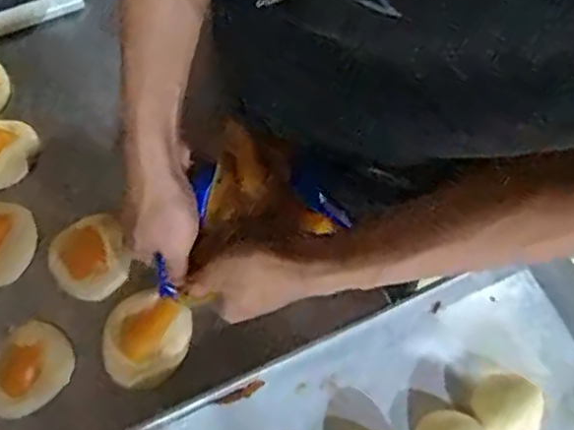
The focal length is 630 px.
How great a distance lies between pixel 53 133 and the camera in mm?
588

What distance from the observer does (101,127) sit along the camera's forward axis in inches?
23.49

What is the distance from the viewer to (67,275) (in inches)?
21.57

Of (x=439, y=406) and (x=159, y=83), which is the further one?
(x=439, y=406)

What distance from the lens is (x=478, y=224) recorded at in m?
0.40

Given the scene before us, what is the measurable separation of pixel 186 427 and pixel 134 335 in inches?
3.44

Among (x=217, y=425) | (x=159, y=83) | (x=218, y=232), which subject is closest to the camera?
(x=159, y=83)

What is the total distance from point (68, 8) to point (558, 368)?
56.6 cm

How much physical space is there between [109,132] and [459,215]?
0.35m

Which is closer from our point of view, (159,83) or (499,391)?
(159,83)

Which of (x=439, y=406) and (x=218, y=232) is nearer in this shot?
(x=218, y=232)

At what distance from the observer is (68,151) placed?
0.59 m

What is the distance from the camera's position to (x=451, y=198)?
414 mm

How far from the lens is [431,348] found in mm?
559

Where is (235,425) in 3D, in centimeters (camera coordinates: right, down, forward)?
(-4.5, 17.5, 53.7)

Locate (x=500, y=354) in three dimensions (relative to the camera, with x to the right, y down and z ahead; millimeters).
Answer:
(178, 116, 560)

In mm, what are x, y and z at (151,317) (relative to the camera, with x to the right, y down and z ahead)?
(-118, 87, 540)

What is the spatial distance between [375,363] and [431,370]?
0.153 feet

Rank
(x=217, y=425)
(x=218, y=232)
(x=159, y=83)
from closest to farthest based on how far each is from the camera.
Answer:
1. (x=159, y=83)
2. (x=218, y=232)
3. (x=217, y=425)

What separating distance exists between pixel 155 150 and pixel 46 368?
224 mm

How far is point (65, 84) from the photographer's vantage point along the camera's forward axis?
1.963 ft

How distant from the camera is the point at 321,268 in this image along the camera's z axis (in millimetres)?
436

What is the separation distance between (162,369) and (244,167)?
18.9cm
